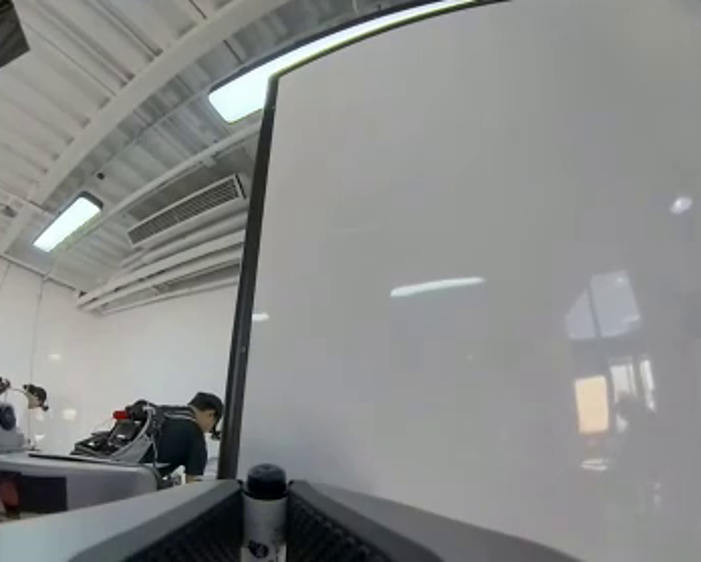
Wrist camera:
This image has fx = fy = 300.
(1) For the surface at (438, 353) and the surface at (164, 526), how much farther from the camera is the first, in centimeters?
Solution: 15
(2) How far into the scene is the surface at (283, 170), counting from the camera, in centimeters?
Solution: 33
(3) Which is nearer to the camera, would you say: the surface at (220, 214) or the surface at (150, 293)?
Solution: surface at (220, 214)
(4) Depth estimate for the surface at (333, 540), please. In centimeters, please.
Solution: 7
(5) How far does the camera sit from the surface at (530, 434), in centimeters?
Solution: 16
